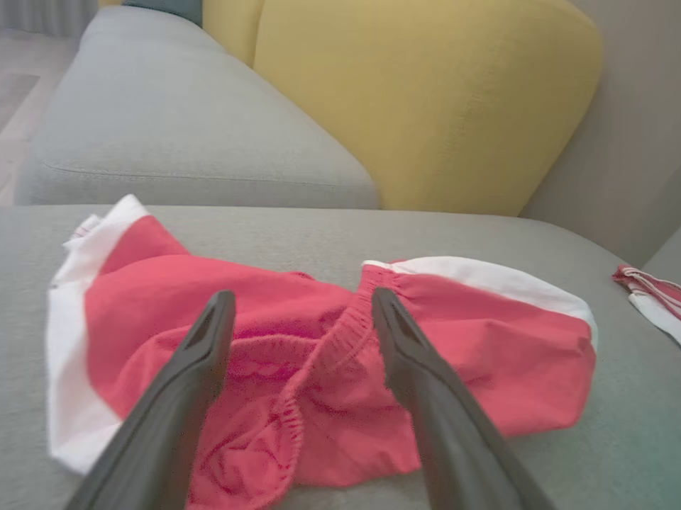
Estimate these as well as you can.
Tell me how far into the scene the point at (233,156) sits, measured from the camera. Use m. About 0.514 m from the camera.
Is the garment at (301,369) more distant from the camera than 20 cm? no
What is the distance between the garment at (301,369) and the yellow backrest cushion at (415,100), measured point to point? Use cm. About 60.3 cm apart.
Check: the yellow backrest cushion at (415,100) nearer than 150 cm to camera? yes
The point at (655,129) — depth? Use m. 0.615 m, roughly.
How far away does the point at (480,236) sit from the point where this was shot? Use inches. Approximately 17.9 in.
